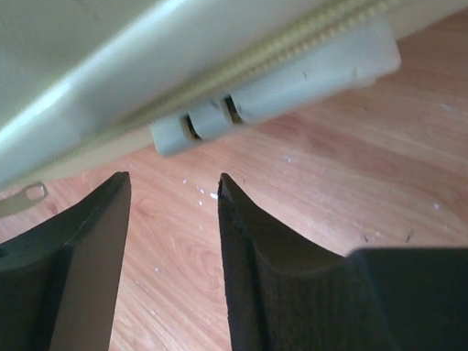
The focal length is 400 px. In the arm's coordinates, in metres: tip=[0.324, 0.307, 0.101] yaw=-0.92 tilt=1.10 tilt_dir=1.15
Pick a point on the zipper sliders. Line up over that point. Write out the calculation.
Zipper sliders: pixel (210, 119)
Spot straight below the gripper: (279, 171)
Offset right in the picture ≈ 0.034 m (as if seen from straight overhead; perspective puts the point's pixel left of the landing spot)
Offset up in the picture ≈ 0.022 m
Picture right, in the arm's axes = (cos(yaw), sin(yaw)) = (cos(-0.92), sin(-0.92)) = (0.606, -0.796)
Picture up, in the arm's axes = (-sin(yaw), cos(yaw)) = (0.796, 0.606)
Move = offset right × picture right + offset up × picture up = 0.034 × (0.606, -0.796) + 0.022 × (0.796, 0.606) = (0.038, -0.014) m
Goal = tip + move = (0.324, 0.307) + (0.038, -0.014) = (0.362, 0.293) m
Length of the move = √(0.038² + (-0.014)²) = 0.040 m
Lined up to begin with (within 0.02 m)? 0.040 ≥ 0.02, so no
